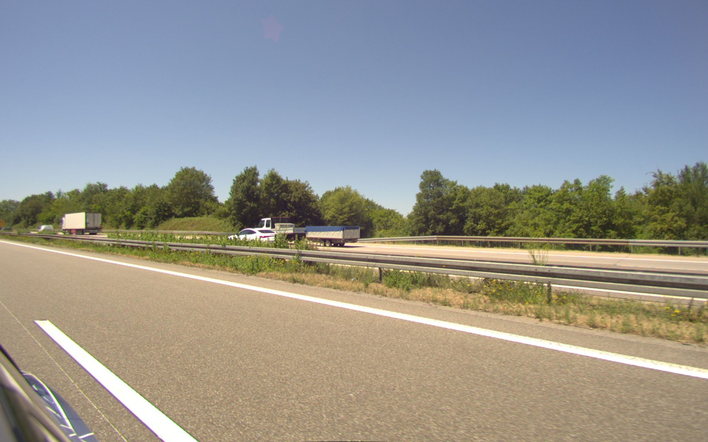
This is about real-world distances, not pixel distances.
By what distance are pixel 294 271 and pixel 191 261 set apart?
582 centimetres

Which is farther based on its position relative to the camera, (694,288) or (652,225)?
(652,225)

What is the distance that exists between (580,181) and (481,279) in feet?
189

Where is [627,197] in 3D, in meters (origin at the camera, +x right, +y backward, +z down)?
(39.61, -52.18, -3.03)

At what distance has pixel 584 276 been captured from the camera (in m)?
6.32

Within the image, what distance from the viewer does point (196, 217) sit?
244 ft

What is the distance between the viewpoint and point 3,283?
9827mm

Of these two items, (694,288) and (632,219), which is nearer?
(694,288)

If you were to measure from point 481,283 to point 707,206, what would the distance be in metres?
57.3

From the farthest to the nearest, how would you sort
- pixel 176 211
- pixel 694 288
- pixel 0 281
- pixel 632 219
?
pixel 176 211 > pixel 632 219 > pixel 0 281 > pixel 694 288

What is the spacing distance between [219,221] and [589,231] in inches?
2372

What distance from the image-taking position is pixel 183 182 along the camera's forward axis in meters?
74.2

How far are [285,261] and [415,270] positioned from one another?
14.7 feet

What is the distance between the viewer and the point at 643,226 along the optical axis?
51.8m

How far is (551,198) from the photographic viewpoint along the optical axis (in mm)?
61302

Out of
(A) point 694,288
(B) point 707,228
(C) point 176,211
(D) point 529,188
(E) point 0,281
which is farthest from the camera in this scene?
(C) point 176,211

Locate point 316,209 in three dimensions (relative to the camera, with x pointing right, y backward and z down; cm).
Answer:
(-623, -7096, -194)

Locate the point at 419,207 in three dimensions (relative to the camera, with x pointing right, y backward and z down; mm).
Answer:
(12070, -63052, -2049)

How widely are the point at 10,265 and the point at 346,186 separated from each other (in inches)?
2298

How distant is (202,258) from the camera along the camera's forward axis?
14.4 m

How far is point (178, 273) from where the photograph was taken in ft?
38.0

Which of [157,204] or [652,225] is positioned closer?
[652,225]

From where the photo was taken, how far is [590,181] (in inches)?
2180
